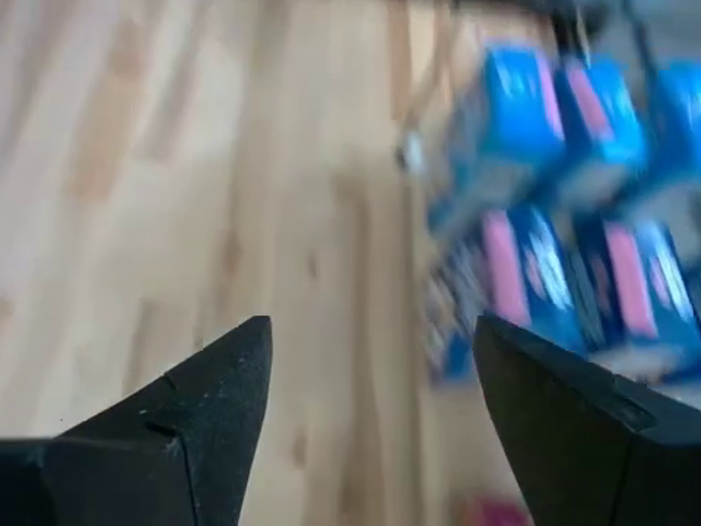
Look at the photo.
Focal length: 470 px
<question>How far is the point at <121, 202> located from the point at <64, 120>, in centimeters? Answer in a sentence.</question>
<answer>The estimated distance from the point at <64, 120> to the point at <121, 202> is 9.5 centimeters.</answer>
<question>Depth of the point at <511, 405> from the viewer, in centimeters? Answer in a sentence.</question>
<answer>Measured from the camera, the point at <511, 405> is 9.0 centimeters away.</answer>
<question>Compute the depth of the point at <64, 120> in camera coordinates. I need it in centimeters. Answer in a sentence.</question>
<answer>The point at <64, 120> has a depth from the camera of 39.5 centimeters.</answer>
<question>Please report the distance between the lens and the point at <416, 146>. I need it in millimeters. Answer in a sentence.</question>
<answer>Relative to the camera, the point at <416, 146> sits at a depth of 392 millimeters.</answer>
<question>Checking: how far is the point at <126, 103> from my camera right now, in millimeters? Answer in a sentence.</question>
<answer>The point at <126, 103> sits 411 millimeters from the camera.</answer>
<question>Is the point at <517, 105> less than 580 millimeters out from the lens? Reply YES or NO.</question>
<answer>YES</answer>
